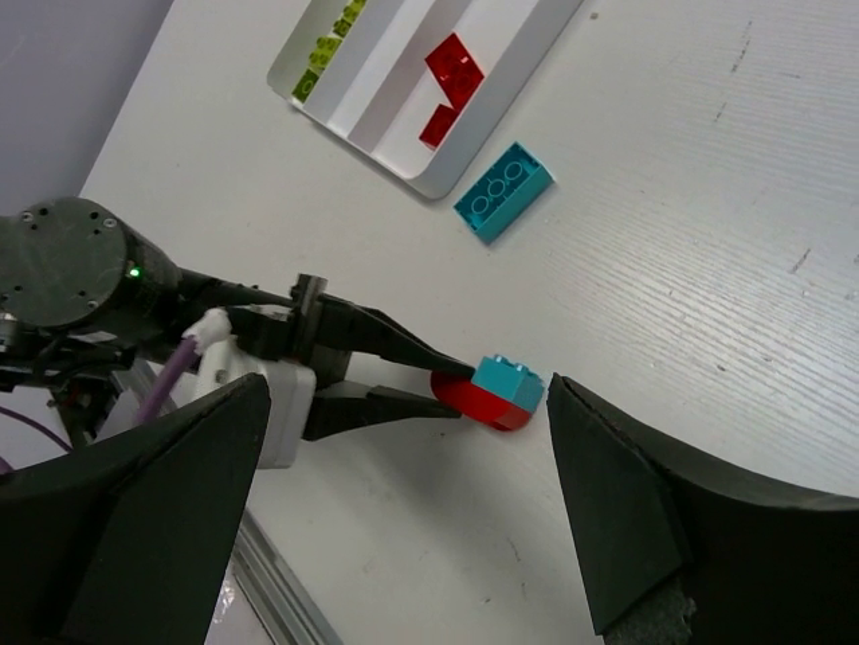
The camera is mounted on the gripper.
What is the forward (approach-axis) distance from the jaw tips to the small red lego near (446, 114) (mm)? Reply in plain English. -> The gripper's remaining advance to be level with the small red lego near (446, 114) is 300 mm.
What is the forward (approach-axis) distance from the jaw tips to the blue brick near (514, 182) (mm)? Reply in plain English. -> The gripper's remaining advance to be level with the blue brick near (514, 182) is 226 mm.
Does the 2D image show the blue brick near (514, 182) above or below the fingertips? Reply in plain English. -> The blue brick near (514, 182) appears above the fingertips in the 2D image.
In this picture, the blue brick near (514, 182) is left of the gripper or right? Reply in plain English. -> To center on the blue brick near (514, 182), the arm must translate right.
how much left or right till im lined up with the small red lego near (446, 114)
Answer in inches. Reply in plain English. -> I need to move sideways to line up with the small red lego near (446, 114), and the move is 0.7 in to the right.
